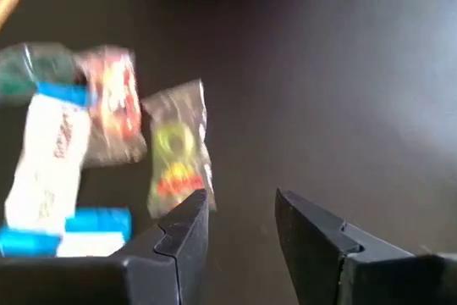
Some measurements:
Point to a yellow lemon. Not in view
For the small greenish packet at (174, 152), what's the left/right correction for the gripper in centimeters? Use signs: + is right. -3.7
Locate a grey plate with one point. Not in view
